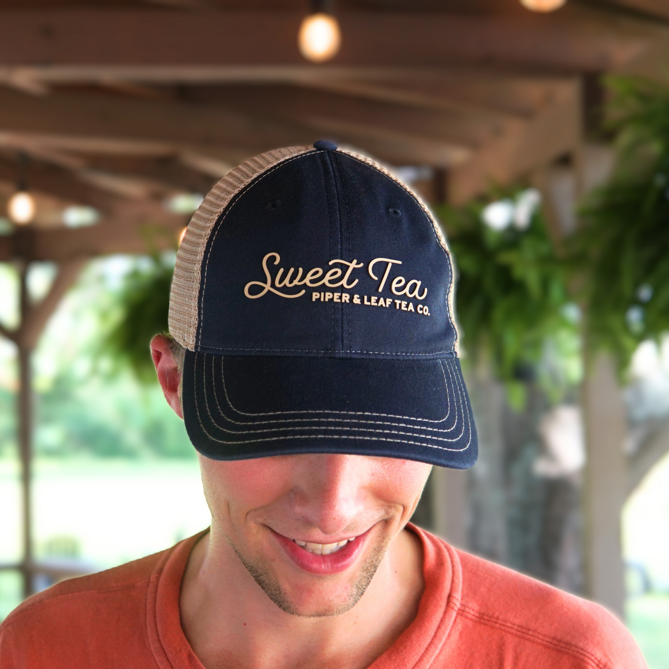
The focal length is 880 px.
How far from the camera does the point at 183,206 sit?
6.70 m

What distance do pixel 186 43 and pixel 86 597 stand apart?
2131mm

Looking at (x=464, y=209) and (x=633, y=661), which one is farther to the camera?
(x=464, y=209)

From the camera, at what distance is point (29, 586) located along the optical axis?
6145 mm

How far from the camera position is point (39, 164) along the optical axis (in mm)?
5047

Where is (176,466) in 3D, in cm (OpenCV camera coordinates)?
(-129, 107, 716)

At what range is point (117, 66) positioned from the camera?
9.21 ft

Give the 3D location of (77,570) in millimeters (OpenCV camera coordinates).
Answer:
(-1728, 1587, 5906)

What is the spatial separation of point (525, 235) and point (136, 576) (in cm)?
237

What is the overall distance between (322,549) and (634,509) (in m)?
3.91

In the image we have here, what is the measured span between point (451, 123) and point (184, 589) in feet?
9.93

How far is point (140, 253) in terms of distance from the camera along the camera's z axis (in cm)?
534

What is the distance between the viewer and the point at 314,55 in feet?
7.61

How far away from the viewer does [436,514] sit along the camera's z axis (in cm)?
455

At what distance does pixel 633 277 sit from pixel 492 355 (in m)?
1.29

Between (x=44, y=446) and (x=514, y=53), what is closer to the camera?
(x=514, y=53)

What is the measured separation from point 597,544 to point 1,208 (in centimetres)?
426

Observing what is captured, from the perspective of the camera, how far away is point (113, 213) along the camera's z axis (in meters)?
5.36

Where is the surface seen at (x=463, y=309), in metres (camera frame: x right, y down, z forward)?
(0.47, -0.09, 3.22)

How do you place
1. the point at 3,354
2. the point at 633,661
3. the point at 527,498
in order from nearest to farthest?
1. the point at 633,661
2. the point at 527,498
3. the point at 3,354

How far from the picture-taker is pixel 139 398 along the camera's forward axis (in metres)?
6.18

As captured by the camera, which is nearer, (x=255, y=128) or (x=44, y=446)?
(x=255, y=128)

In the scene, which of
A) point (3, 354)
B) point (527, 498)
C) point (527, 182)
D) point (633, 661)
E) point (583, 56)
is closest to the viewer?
point (633, 661)
